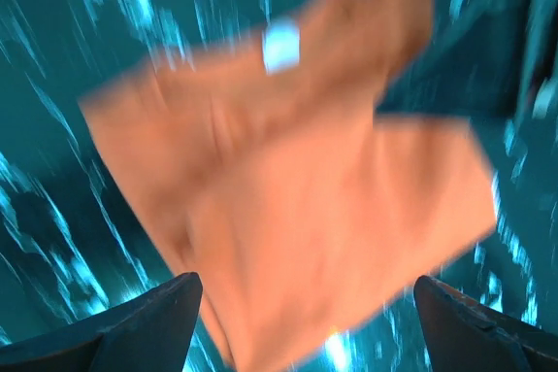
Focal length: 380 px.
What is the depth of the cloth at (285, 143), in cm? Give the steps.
True size ≈ 21.0 cm
Edge pixels: (228, 49), (383, 303)
Apparent size = sqrt((383 - 228)^2 + (303 - 49)^2) = 298 px
Depth = focal length * true size / apparent size = 380 * 21.0 / 298 = 26.8 cm
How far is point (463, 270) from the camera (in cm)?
33.6
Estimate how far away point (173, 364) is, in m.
0.12
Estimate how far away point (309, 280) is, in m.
0.26
